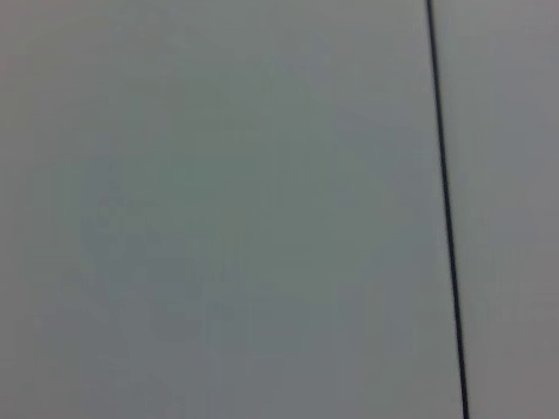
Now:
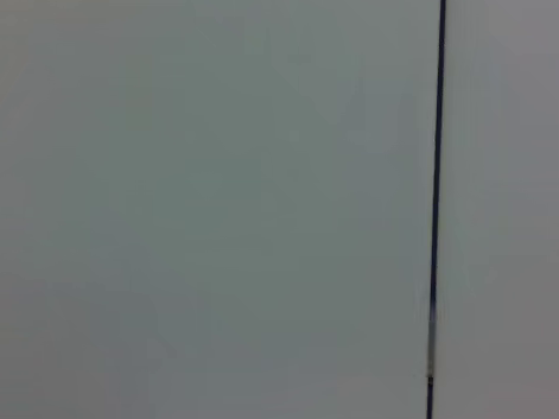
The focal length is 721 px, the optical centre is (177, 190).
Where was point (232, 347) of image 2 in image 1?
out of view
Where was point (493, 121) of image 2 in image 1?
[508, 268]
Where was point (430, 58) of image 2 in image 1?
[440, 209]
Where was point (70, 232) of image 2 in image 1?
[100, 389]
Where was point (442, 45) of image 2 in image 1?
[450, 196]
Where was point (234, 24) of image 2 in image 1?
[250, 181]
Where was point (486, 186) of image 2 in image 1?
[509, 333]
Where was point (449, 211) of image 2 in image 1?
[476, 359]
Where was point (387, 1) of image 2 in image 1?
[393, 157]
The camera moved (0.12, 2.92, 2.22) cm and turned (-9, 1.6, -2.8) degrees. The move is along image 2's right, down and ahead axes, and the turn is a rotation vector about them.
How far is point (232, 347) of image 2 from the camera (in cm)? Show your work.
Same point in image 1: out of view, so can't triangulate
Depth ≈ 51.2 cm
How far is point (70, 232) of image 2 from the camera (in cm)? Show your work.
Same point in image 1: (100, 389)
Lens distortion: small
Corrected for the turn = (100, 389) rotated by (9, -1.6, 2.8) degrees = (75, 267)
Parallax in y = 267 - 232 = 35 px
Pixels from centre = 267 - 190 = 77 px
Depth = (focal length × move down - pixels from centre × move ahead) / parallax = (721 × 2.92 - 77 × 2.22) / 35 = (2105.32 - 170.94) / 35 = 1934.38 / 35 = 55.3 cm
